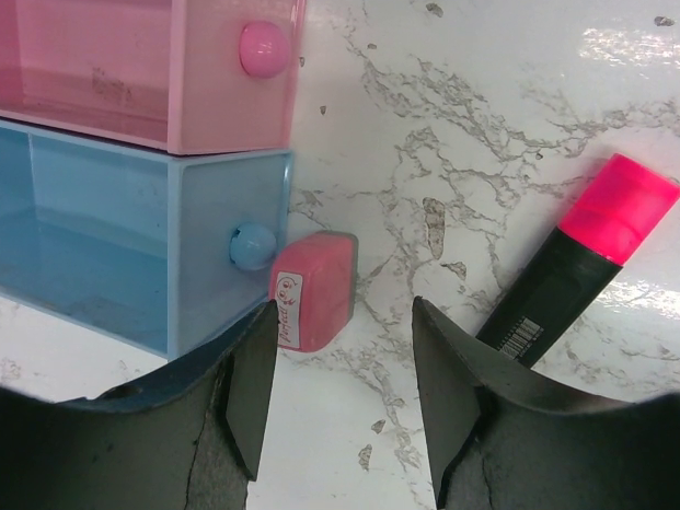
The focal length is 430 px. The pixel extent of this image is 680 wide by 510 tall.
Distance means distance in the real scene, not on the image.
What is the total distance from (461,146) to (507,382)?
0.119 m

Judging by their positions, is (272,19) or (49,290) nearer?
(272,19)

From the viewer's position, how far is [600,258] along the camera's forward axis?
0.497 ft

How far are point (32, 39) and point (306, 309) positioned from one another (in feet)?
0.730

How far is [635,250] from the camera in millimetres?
151

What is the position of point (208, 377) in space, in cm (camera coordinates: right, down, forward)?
(-2.6, 2.4, 8.4)

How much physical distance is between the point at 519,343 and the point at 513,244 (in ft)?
0.131

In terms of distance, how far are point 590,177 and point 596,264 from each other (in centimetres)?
3.4

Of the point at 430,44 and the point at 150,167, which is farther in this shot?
the point at 150,167

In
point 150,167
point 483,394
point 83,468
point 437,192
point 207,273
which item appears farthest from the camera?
point 150,167

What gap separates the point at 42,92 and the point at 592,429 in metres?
0.299

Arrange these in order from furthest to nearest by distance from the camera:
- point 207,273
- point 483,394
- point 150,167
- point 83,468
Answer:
point 150,167 → point 207,273 → point 483,394 → point 83,468

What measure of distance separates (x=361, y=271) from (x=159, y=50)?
5.79 inches

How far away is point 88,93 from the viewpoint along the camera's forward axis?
0.232m

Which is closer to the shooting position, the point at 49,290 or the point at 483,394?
the point at 483,394

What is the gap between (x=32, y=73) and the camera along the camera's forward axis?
242 mm

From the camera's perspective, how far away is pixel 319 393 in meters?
0.224

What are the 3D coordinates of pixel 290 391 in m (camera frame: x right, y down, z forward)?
(-0.026, 0.073, 0.230)

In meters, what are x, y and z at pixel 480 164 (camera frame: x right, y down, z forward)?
(0.057, -0.037, 0.173)

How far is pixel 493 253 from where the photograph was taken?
179 millimetres

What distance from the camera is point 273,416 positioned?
23.8 centimetres

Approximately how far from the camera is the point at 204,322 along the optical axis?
0.525 feet

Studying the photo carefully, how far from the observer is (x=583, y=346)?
17.5 centimetres
